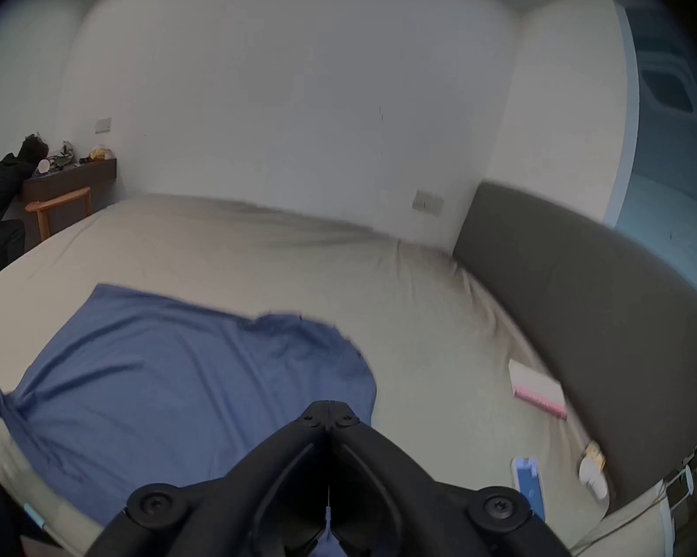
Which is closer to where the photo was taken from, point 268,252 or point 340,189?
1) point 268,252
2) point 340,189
1)
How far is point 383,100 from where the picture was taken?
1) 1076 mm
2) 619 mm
1)
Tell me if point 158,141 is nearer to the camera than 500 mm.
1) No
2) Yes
1)
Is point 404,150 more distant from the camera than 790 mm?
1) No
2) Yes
2)
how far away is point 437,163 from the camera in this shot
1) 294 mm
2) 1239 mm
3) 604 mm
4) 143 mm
2)
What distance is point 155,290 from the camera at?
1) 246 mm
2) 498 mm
2)
